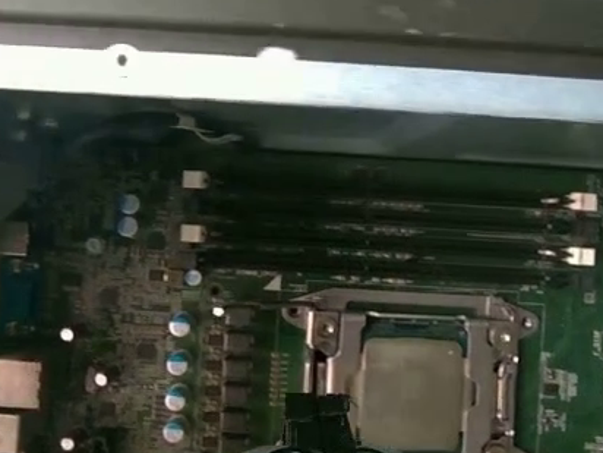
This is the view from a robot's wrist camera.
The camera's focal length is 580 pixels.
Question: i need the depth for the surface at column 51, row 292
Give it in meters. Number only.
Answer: 0.230

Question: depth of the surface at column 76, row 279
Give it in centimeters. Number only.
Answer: 23.0

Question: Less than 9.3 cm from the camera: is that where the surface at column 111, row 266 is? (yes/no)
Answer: No.

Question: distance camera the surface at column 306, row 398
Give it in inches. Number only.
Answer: 6.1

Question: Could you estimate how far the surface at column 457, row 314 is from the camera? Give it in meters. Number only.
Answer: 0.235

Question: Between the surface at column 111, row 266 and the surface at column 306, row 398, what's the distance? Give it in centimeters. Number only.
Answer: 11.3

